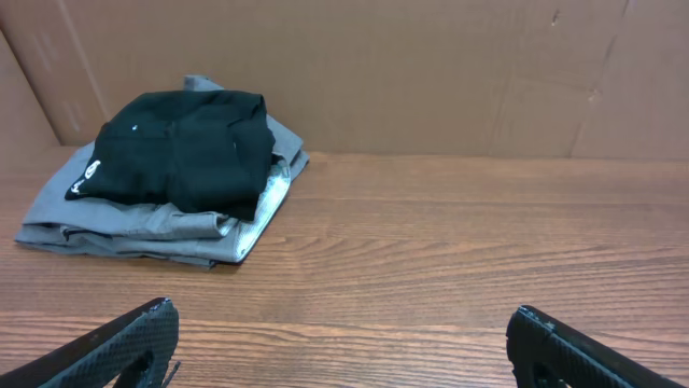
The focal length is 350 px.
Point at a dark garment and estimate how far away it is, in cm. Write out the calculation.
Position in the image: (183, 151)
Edges: (96, 138), (272, 159)
Apparent size = √((272 - 96)² + (159 - 138)²) = 177 px
Actual size ≈ 20.4 cm
Distance from the camera = focal length × actual size / apparent size = 350 × 20.4 / 177 = 40.3 cm
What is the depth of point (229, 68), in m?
0.55
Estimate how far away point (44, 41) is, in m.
0.54
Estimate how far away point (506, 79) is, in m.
0.55
